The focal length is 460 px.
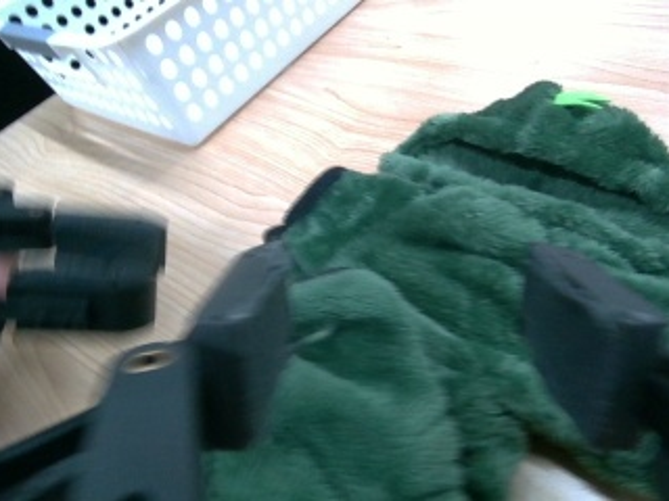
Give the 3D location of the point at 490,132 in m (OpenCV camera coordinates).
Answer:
(0.068, -0.052, 0.194)

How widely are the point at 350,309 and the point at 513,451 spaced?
0.214 ft

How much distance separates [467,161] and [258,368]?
0.523 feet

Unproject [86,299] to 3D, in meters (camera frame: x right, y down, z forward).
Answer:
(-0.076, 0.015, 0.146)

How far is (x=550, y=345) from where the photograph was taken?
8.2cm

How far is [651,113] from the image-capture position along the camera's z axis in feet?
0.690

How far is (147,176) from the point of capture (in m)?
0.311

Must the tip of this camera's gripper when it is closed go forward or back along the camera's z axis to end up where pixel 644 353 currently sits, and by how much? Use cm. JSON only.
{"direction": "back", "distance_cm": 4.7}

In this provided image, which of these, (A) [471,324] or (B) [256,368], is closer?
(B) [256,368]

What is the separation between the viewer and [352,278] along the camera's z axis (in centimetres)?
15.1

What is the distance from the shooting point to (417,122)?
26.0 cm

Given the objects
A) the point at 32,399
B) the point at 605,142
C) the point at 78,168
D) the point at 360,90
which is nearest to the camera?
the point at 605,142

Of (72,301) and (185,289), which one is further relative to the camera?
(185,289)

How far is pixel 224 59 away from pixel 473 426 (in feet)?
0.893

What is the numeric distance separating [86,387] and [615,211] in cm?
23.6

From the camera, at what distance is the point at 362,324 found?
148 mm

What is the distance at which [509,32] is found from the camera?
0.290 meters

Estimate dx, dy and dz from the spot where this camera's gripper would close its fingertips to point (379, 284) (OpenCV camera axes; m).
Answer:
(-0.002, 0.005, 0.041)

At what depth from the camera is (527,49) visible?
27.3cm

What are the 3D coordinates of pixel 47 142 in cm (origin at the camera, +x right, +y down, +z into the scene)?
(-23.7, -8.9, 39.3)

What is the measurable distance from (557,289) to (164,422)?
6.6 cm

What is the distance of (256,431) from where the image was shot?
7.5 cm

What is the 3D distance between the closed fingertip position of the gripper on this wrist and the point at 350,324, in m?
0.043

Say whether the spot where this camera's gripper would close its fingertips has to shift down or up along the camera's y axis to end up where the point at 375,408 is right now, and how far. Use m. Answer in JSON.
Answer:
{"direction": "down", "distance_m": 0.041}

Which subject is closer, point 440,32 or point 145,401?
point 145,401

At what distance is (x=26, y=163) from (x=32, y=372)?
0.727ft

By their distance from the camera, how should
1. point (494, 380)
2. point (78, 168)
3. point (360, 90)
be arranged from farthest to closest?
point (78, 168) > point (360, 90) > point (494, 380)
